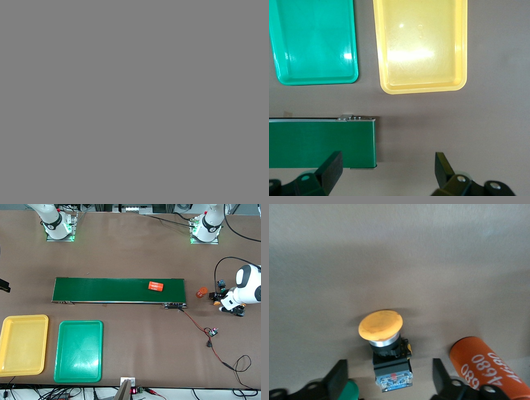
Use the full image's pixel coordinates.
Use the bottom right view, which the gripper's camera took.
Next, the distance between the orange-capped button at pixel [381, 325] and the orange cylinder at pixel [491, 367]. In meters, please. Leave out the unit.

0.106

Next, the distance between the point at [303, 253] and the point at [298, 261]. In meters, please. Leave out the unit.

0.008

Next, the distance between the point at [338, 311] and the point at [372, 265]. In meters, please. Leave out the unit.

0.054

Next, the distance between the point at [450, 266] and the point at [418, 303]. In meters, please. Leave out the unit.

0.046

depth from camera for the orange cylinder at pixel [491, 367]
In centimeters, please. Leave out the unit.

14.1

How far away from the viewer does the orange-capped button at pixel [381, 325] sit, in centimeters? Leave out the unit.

13.5

